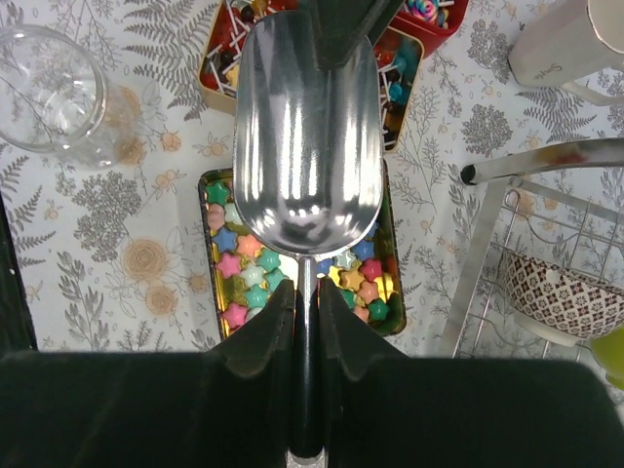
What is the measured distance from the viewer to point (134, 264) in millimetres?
364

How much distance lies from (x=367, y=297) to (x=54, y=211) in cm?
30.9

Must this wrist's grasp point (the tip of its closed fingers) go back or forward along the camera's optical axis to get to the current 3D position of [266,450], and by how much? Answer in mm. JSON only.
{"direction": "back", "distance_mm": 87}

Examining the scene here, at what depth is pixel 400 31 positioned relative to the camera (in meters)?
0.363

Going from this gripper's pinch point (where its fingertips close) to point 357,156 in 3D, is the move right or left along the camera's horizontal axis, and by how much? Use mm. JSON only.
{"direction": "right", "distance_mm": 19}

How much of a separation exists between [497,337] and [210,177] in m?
0.360

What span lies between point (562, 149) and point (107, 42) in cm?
41.0

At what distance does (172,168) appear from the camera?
36.9 cm

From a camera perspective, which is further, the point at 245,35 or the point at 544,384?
the point at 245,35

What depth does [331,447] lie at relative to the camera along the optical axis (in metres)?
0.068

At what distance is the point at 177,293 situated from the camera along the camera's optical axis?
0.372 meters

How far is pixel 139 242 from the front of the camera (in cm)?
36.5

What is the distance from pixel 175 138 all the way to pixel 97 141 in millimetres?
72

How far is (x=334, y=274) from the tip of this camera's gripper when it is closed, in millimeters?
238

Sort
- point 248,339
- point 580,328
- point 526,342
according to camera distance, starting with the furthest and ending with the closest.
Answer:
point 526,342
point 580,328
point 248,339

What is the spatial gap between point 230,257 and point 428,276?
0.213 m

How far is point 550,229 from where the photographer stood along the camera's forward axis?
1.463 ft

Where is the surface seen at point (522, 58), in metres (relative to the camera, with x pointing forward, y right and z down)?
(0.404, 0.223, -0.192)

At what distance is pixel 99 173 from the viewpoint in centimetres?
35.7

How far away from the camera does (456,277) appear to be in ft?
1.397

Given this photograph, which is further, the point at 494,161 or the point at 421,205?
the point at 421,205

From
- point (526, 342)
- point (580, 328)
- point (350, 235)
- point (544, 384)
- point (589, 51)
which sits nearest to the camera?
point (544, 384)

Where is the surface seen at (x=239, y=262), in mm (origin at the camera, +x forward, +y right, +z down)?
(366, -70, 23)

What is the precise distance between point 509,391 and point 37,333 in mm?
424

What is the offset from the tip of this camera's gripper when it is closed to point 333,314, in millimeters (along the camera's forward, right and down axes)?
(-46, 7, 1)

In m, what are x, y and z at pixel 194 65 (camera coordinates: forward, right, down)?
(0.370, -0.115, -0.168)

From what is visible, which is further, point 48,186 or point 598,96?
point 598,96
